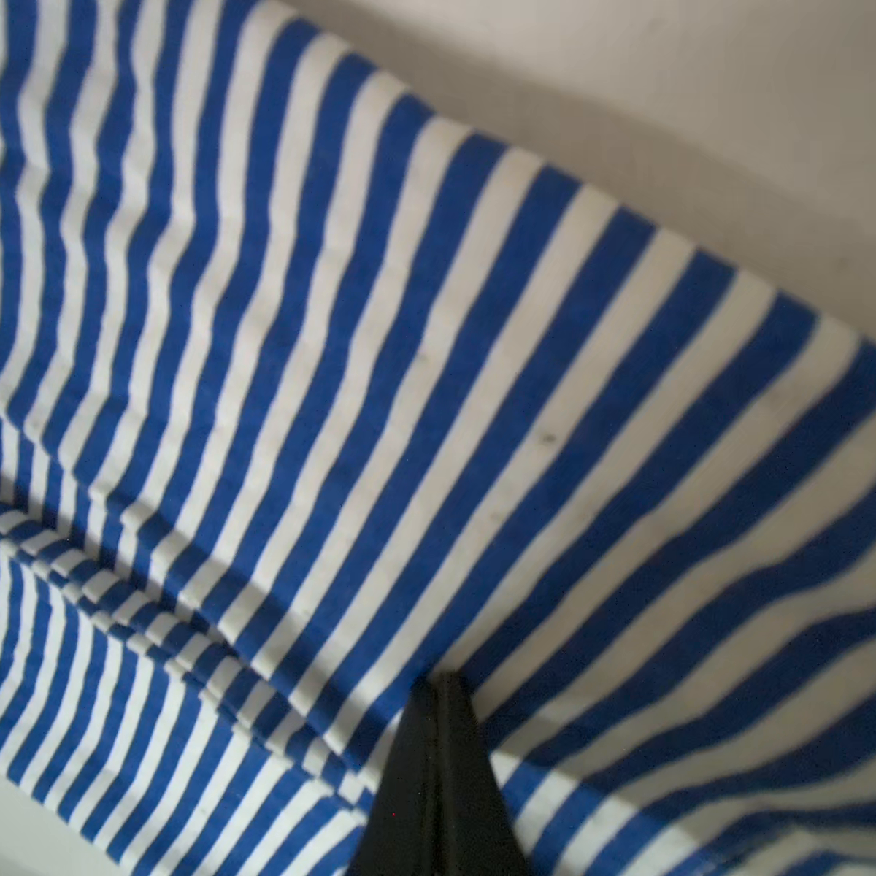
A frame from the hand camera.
> To center the cloth seen at (227, 406) on the gripper's axis, what sideways and vertical motion is required (inches)? Round it.
left by 2 and up by 2
> Along the approach axis only, how far from the fingertips to the cloth seen at (227, 406) (inches)? Round it. Number only.
1
